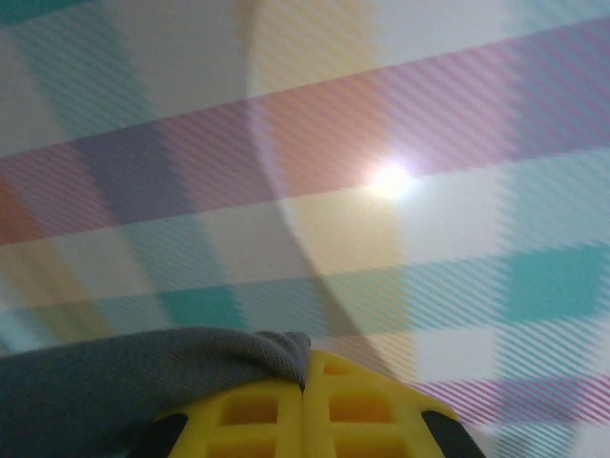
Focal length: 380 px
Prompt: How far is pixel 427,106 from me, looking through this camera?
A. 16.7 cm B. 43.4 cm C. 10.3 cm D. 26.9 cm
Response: D

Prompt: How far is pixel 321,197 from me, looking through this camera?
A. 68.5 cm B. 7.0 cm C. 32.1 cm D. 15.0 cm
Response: C

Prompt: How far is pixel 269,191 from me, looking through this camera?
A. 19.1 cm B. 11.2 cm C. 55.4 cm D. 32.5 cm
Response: D

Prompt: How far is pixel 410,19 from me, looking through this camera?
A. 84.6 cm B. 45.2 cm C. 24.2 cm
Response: C

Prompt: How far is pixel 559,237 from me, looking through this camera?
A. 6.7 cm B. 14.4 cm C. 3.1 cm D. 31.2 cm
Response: D

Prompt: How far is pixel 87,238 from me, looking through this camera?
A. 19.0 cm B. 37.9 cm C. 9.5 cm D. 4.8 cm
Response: B

